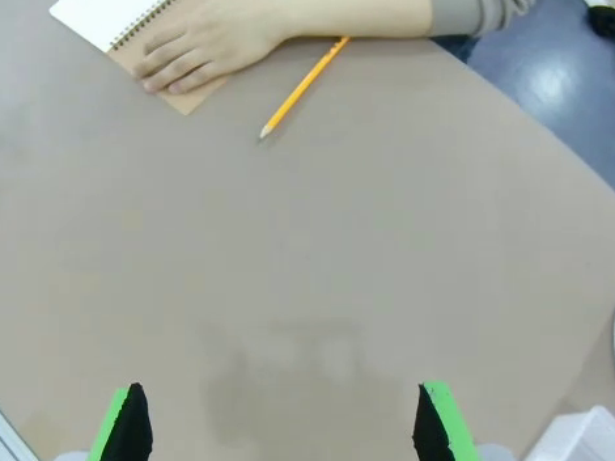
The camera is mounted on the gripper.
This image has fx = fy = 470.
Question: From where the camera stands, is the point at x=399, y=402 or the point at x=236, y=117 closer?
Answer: The point at x=399, y=402

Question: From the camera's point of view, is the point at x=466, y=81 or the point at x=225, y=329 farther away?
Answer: The point at x=466, y=81

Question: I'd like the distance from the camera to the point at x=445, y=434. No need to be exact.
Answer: 0.10 m

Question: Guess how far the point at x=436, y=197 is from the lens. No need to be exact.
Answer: 0.44 m

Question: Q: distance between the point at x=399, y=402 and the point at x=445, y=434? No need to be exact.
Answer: 0.31 m

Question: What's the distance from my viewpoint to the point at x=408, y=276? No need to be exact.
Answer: 0.42 m

